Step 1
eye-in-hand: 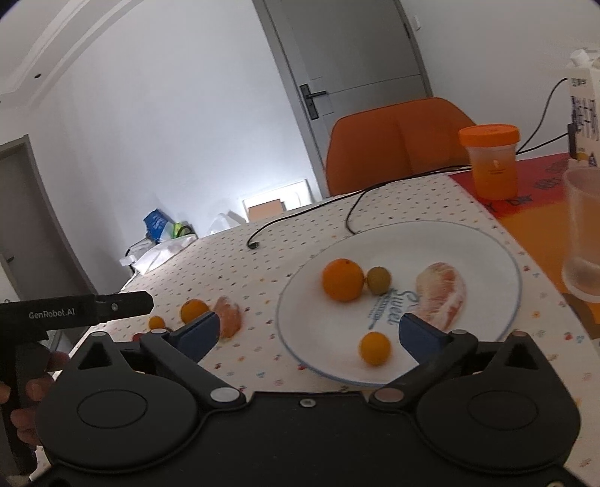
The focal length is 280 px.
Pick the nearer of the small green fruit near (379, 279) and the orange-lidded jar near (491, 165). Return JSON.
{"value": "small green fruit"}
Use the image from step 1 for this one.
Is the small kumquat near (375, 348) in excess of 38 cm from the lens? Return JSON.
{"value": false}
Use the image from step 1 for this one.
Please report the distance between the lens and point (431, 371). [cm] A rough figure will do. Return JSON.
{"value_cm": 6}
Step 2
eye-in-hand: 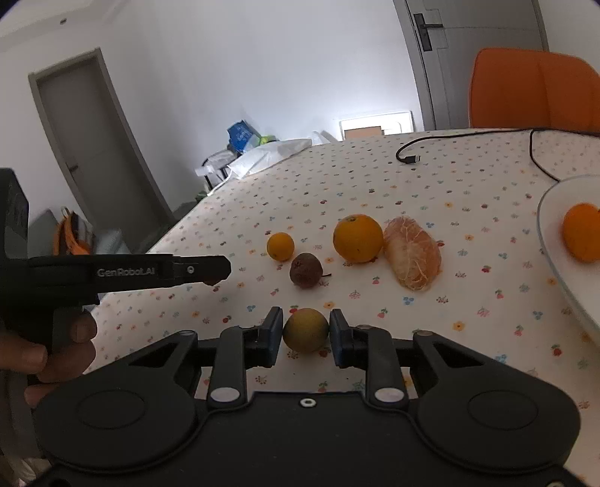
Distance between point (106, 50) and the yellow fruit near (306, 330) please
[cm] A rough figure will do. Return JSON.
{"value_cm": 323}
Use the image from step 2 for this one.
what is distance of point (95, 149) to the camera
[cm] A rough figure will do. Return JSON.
{"value_cm": 188}
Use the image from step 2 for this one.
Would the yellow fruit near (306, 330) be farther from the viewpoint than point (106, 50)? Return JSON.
{"value": false}
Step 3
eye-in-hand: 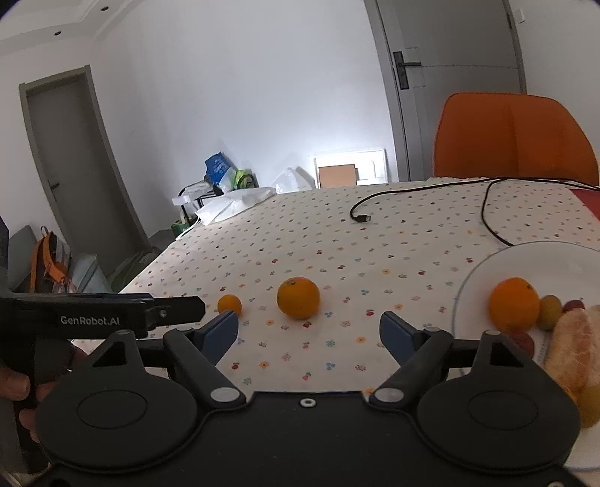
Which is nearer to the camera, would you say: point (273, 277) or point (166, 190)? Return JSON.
{"value": "point (273, 277)"}
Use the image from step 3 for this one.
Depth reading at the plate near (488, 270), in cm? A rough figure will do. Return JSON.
{"value_cm": 19}
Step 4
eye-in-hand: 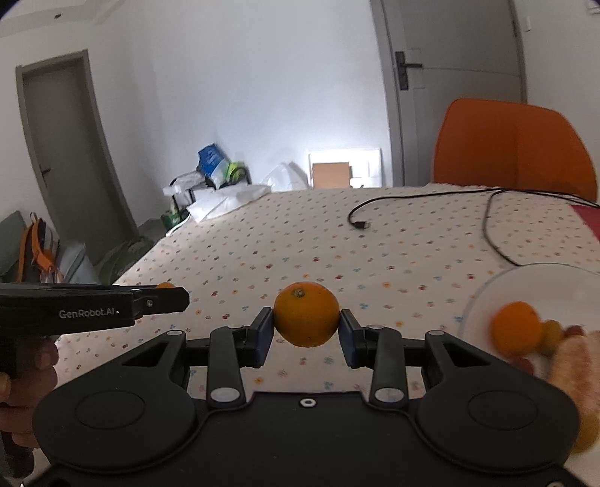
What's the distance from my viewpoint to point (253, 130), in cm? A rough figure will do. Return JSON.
{"value_cm": 176}
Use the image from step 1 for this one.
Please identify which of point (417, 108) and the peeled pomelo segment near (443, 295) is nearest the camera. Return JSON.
{"value": "peeled pomelo segment near (443, 295)"}
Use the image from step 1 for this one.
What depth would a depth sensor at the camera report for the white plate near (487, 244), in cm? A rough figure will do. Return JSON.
{"value_cm": 22}
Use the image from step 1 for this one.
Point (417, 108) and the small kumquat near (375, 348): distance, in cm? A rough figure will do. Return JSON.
{"value_cm": 75}
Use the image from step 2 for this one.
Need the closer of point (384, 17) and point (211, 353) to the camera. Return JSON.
{"value": "point (211, 353)"}
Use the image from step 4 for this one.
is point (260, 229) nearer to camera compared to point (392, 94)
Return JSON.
{"value": true}
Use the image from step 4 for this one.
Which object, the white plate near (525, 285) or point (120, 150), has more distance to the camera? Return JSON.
{"value": "point (120, 150)"}
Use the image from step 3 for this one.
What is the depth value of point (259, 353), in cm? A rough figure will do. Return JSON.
{"value_cm": 22}
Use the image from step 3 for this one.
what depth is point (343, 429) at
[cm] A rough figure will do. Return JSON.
{"value_cm": 5}
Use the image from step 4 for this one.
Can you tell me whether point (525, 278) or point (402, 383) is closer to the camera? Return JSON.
{"value": "point (402, 383)"}
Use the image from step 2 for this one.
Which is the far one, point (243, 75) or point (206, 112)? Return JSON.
{"value": "point (206, 112)"}
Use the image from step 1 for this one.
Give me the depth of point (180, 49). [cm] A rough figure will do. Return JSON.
{"value_cm": 139}
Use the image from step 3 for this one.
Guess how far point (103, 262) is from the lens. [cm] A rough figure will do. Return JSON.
{"value_cm": 212}
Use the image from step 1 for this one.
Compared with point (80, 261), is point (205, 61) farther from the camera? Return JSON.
{"value": false}
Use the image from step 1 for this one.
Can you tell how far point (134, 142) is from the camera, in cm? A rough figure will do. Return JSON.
{"value_cm": 170}
